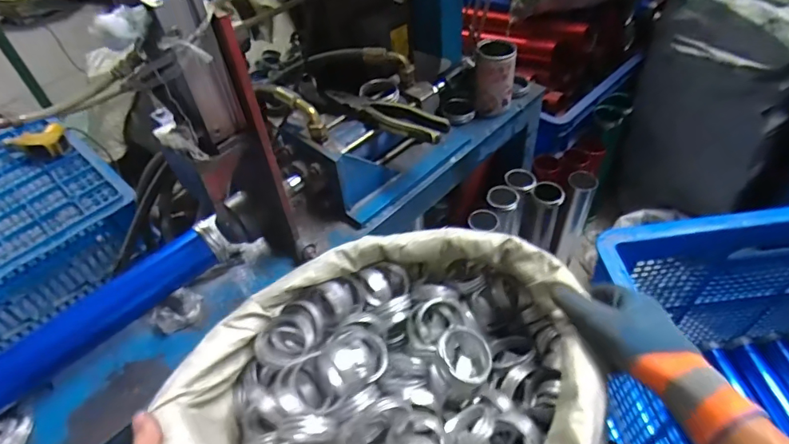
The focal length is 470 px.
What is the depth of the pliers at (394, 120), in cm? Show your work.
Opposite edges: (322, 94), (446, 133)
Actual size parallel to the image plane ≈ 18.6 cm
Size in pixels = √((446 − 322)² + (133 − 94)²) = 130 px
Distance = focal length × actual size ÷ size in pixels = 470 × 18.6 ÷ 130 = 67.2 cm
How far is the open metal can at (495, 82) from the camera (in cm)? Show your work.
Opposite edges: (496, 40), (492, 115)
Actual size parallel to the image plane ≈ 12.7 cm
Size in pixels = √((496 − 492)² + (115 − 40)²) = 75 px
Distance = focal length × actual size ÷ size in pixels = 470 × 12.7 ÷ 75 = 79.6 cm
